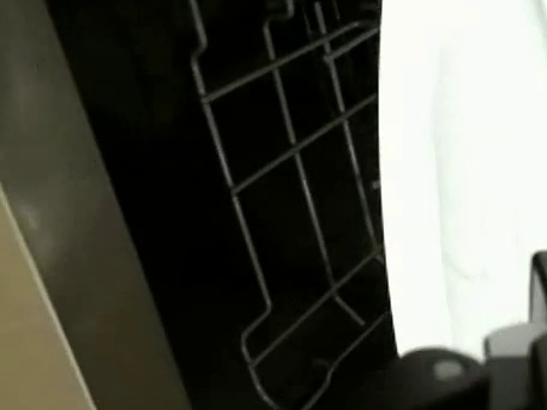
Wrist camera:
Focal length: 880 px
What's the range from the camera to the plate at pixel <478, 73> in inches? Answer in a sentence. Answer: I'd estimate 8.4 in.
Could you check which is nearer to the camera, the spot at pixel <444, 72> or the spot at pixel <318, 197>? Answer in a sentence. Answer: The nearer one is the spot at pixel <444, 72>.
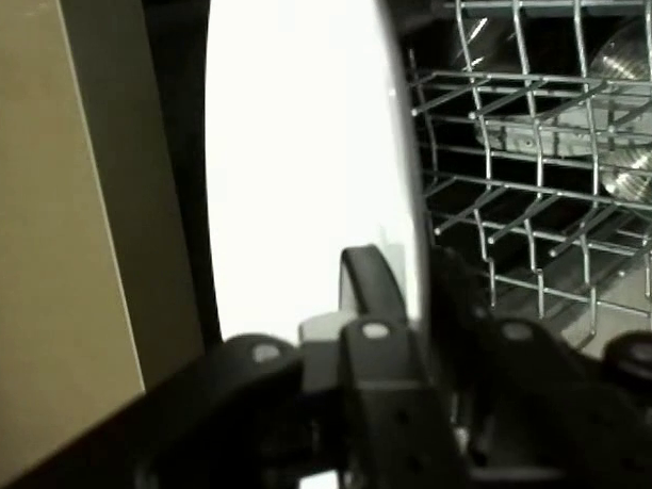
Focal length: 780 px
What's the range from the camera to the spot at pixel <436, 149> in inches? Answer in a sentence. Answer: I'd estimate 24.5 in.
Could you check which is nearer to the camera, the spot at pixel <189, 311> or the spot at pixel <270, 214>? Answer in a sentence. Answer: The nearer one is the spot at pixel <270, 214>.
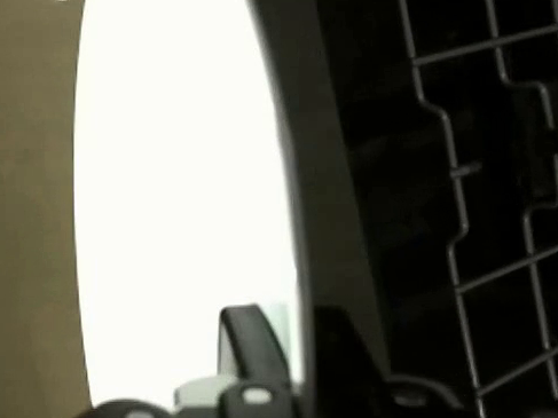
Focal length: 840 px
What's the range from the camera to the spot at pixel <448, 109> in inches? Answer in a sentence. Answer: I'd estimate 17.4 in.
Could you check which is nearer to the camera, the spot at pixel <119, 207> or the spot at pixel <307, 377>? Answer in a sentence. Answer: The nearer one is the spot at pixel <307, 377>.
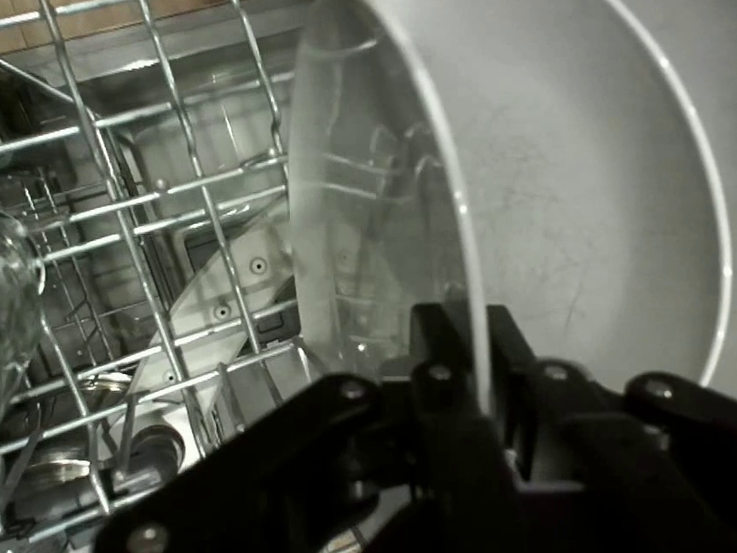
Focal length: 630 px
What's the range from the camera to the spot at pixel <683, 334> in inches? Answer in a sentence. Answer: I'd estimate 7.1 in.
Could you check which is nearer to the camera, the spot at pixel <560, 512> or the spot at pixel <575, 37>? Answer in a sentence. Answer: The nearer one is the spot at pixel <560, 512>.
